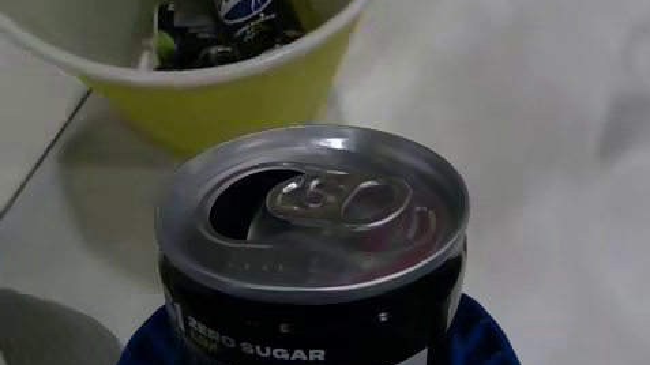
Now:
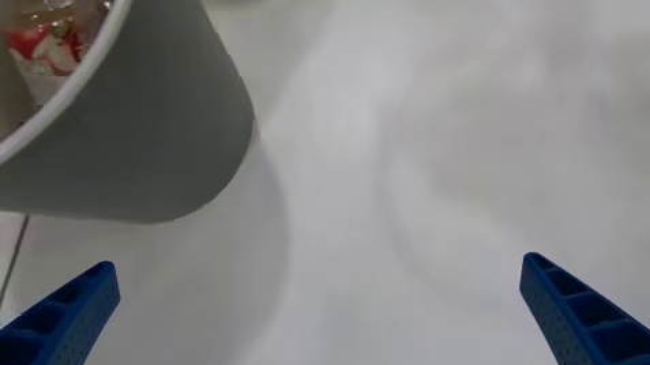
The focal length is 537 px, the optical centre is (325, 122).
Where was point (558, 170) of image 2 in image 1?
out of view
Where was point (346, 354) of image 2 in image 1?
out of view
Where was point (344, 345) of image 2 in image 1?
out of view
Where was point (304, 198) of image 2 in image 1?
out of view
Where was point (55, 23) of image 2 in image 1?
out of view
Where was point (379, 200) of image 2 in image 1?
out of view
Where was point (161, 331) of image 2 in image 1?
out of view
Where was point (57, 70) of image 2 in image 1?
out of view
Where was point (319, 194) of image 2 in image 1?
out of view
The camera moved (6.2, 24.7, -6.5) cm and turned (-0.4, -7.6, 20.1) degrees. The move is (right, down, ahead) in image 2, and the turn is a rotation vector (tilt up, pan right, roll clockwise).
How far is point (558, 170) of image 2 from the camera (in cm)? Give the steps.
In image 1: out of view, so can't triangulate
Depth ~ 37.4 cm
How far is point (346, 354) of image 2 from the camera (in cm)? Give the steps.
In image 1: out of view, so can't triangulate
Depth ~ 36.0 cm
